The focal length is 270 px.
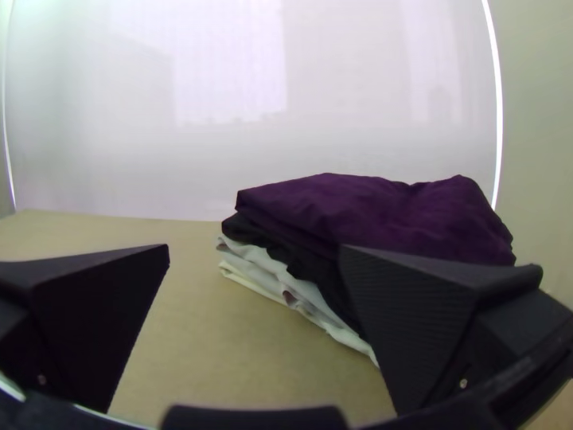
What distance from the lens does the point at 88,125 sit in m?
0.654

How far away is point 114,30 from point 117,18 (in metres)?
0.041

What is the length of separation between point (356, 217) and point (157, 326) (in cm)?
23.7

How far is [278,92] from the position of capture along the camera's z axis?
23.66 inches

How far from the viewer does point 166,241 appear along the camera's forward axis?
47.7 centimetres

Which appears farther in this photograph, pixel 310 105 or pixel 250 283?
pixel 310 105

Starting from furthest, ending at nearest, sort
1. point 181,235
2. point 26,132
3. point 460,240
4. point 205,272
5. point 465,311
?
point 26,132 → point 181,235 → point 205,272 → point 460,240 → point 465,311

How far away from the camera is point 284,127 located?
24.76 inches

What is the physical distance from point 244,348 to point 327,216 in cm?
15.0

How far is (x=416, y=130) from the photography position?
60.9cm

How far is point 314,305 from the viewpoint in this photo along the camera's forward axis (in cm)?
25.5

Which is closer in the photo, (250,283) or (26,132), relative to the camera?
(250,283)

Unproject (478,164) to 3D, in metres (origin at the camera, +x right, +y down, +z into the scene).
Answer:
(0.546, -0.120, 0.621)

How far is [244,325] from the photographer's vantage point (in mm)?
279

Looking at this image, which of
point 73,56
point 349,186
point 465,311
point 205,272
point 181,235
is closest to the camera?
point 465,311

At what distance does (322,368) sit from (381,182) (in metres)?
0.208

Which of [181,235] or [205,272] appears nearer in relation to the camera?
[205,272]

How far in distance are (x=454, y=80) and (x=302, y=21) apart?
1.400ft

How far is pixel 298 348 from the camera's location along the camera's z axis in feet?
0.807

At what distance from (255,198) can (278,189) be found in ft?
0.106

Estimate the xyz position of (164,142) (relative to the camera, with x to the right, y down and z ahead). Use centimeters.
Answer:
(-32.4, -18.8, 65.9)

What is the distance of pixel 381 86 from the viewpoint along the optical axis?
0.580 metres

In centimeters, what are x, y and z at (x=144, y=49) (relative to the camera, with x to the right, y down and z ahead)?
(-38.3, -44.7, 57.3)
